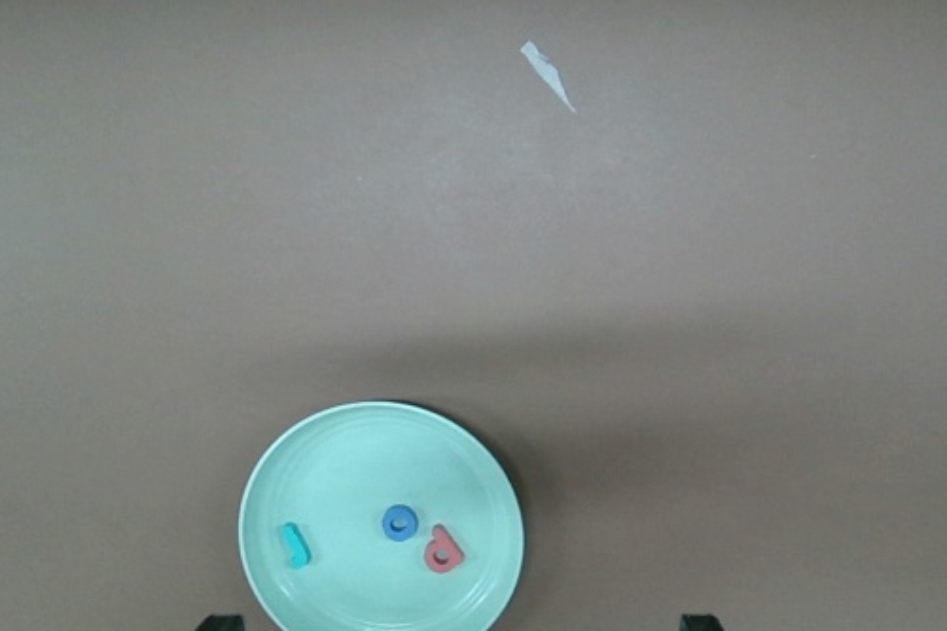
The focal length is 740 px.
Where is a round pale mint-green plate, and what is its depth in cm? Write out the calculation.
Location: (364, 601)
Edges: (239, 536), (521, 536)
Span in pixels = 521 − 239 = 282 px
Actual span ≈ 19.7 cm
Distance from the camera = focal length × actual span / span in pixels = 740 × 19.7 / 282 = 51.7 cm
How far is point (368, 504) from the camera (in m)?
0.527
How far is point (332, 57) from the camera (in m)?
0.483
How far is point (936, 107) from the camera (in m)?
0.481
